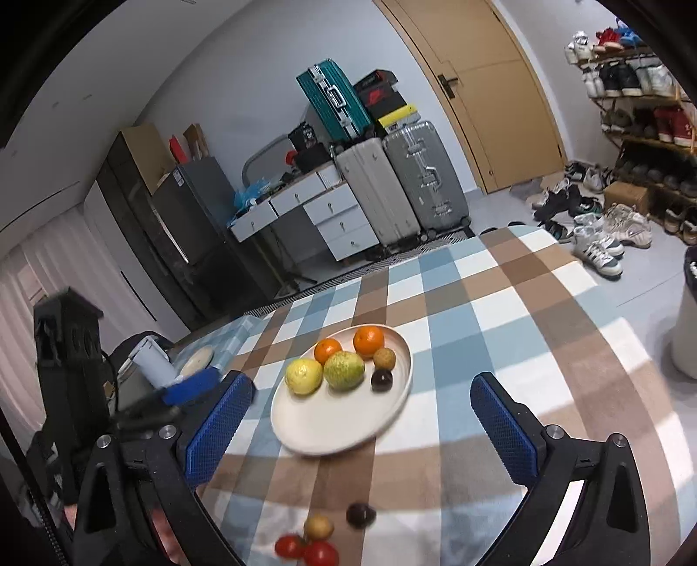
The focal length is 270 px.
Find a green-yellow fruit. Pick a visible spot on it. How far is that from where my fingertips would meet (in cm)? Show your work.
Where the fingertips would meet: at (363, 374), depth ≈ 12.9 cm
Green-yellow fruit: at (303, 374), depth ≈ 32.8 cm
Forward = object depth − fingertip depth = 32.8 − 12.9 = 19.9 cm
Right of the fingertips ≈ -7.4 cm
Down from the fingertips ≈ 5.7 cm
Total distance = √(forward² + right² + down²) = √(19.9² + (-7.4)² + 5.7²) = 22.0 cm
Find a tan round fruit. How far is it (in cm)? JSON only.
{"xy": [383, 358], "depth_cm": 30.9}
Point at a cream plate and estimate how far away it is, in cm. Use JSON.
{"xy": [327, 421], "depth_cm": 29.3}
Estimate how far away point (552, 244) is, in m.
0.347
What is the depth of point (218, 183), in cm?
193.2
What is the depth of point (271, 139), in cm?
186.6
